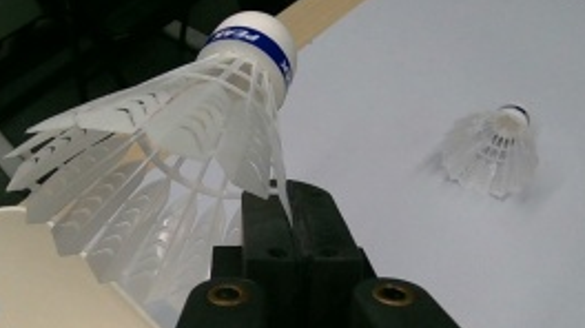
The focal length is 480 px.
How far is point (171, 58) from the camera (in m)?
1.65
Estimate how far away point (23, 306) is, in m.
0.26
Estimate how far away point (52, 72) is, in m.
1.78
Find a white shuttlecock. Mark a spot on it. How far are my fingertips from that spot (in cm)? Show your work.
Where the fingertips would meet: pixel (293, 249), depth ~ 11.2 cm
White shuttlecock: pixel (490, 151), depth ~ 36.8 cm
Ahead = object depth - fingertip depth = 36.8 - 11.2 = 25.6 cm
Right of the fingertips ~ 17.7 cm
Down from the fingertips ~ -6.0 cm
Distance = sqrt(ahead**2 + right**2 + down**2) = sqrt(25.6**2 + 17.7**2 + (-6.0)**2) = 31.7 cm
